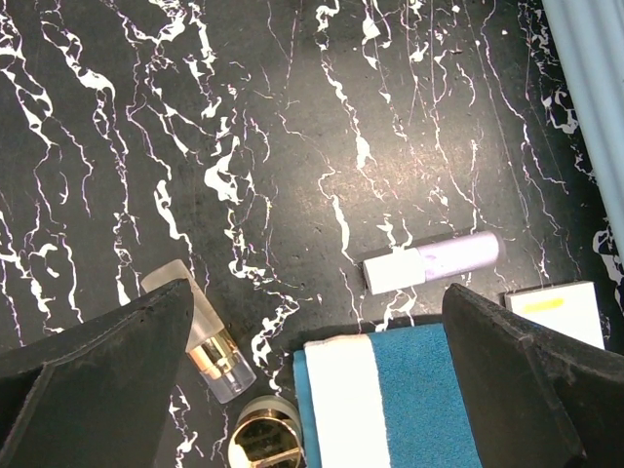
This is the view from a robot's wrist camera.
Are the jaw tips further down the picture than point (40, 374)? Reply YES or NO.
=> NO
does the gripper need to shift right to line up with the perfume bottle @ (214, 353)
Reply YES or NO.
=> NO
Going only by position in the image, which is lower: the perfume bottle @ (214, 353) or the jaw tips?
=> the perfume bottle @ (214, 353)
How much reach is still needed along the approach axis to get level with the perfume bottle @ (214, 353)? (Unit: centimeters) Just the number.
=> 6.0
